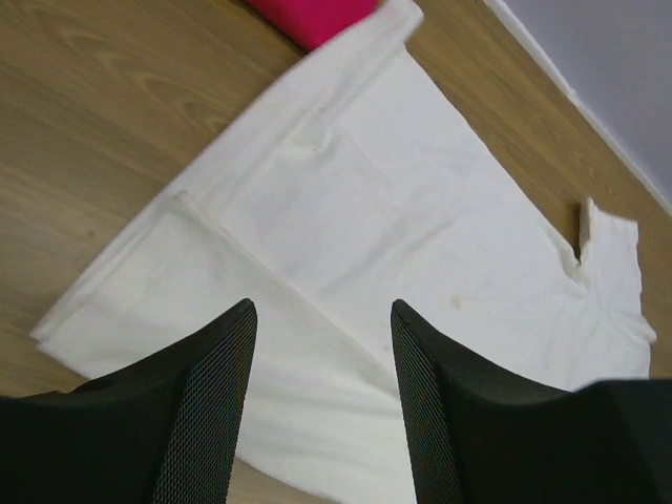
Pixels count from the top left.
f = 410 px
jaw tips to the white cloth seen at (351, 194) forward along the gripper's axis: 17.9 centimeters.
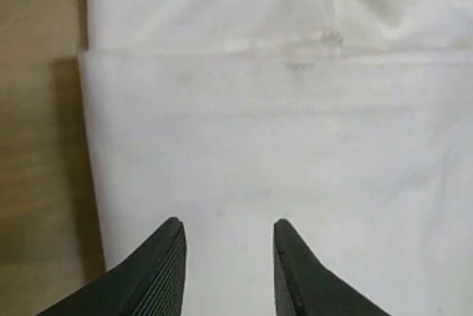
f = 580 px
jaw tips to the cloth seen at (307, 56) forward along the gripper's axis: 10.6 centimeters.
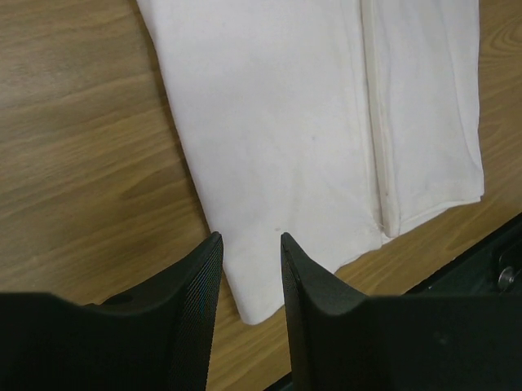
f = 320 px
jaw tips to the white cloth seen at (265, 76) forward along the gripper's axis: 8.9 centimeters.
